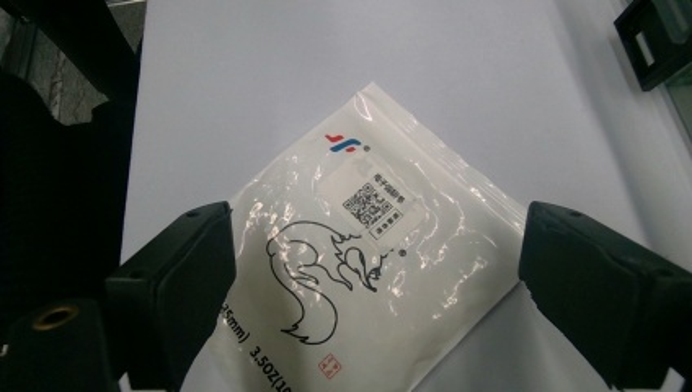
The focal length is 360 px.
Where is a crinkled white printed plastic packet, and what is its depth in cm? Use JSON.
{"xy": [377, 231], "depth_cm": 10.7}
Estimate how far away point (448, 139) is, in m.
0.118
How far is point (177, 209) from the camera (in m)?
0.117
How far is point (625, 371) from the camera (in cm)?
5.5
